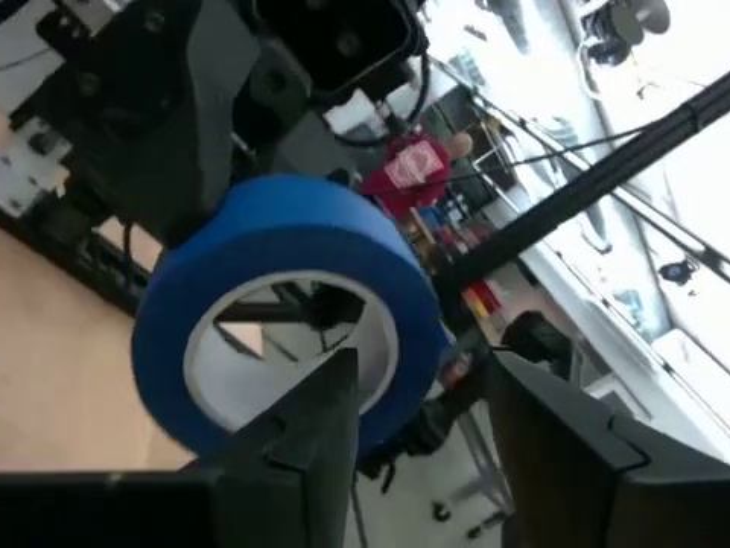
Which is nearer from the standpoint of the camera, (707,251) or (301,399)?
(301,399)

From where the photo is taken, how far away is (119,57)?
130 mm

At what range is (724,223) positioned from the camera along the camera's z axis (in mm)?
3773

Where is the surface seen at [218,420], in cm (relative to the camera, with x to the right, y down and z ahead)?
(-3.0, 3.0, 10.1)

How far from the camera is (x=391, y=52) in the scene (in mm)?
180

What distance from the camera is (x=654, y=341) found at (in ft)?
15.189

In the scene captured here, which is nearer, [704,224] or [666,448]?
[666,448]

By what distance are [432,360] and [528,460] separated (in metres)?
0.027

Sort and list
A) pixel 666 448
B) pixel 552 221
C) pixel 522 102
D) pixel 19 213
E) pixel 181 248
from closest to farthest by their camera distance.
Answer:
pixel 666 448
pixel 181 248
pixel 19 213
pixel 552 221
pixel 522 102

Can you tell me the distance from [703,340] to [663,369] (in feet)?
1.525

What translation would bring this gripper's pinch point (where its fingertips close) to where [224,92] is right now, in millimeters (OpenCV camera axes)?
(-49, -67, 20)

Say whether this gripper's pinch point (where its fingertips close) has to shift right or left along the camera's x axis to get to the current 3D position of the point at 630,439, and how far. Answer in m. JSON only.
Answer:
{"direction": "right", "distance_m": 0.023}

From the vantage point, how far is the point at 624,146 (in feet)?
1.990

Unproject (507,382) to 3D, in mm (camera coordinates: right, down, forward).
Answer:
(27, 20, 92)

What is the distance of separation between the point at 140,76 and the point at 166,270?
0.243 ft

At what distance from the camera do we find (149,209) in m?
0.102

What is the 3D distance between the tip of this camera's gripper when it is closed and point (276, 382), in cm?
3.5

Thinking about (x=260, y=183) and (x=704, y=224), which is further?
(x=704, y=224)

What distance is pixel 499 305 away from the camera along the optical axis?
14.381 feet

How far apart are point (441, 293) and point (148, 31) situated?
555mm

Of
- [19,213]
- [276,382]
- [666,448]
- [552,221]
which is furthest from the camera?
[552,221]

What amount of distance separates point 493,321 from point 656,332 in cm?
171.6

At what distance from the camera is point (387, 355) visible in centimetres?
10.2

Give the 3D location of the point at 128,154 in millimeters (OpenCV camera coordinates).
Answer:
(-56, -28, 118)

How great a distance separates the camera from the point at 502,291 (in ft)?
15.080

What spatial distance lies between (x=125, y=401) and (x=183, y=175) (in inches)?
18.02

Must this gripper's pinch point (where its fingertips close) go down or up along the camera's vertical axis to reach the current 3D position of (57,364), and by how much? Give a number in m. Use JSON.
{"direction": "down", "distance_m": 0.061}
